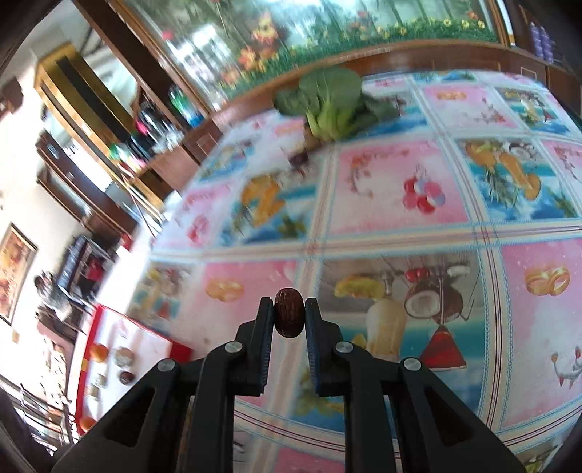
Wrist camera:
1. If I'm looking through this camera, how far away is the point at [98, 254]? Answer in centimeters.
261.7 centimeters, roughly.
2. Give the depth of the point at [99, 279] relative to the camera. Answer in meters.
It's roughly 2.653 meters from the lens.
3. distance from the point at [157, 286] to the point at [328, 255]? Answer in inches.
Somewhere around 9.2 inches.
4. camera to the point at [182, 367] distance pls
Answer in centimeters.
Depth: 6.8 centimeters.
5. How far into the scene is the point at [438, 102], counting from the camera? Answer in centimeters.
I'd say 21.2 centimeters.
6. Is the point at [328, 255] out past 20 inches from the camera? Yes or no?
no
